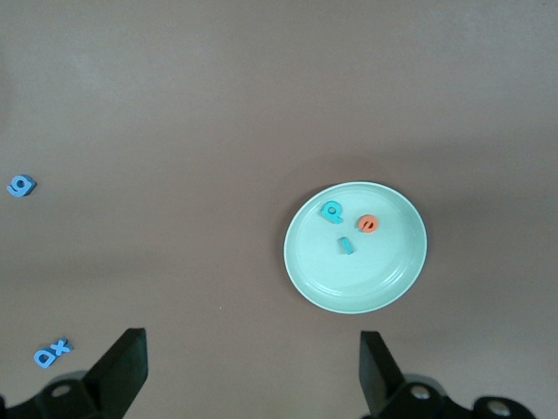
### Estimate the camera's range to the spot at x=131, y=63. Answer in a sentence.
I'd estimate 18.0 inches.

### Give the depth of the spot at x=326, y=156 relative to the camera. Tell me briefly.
Close to 19.4 inches.

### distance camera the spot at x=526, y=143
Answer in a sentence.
The depth is 19.1 inches.

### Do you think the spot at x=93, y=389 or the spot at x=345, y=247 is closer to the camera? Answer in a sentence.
The spot at x=93, y=389 is closest.

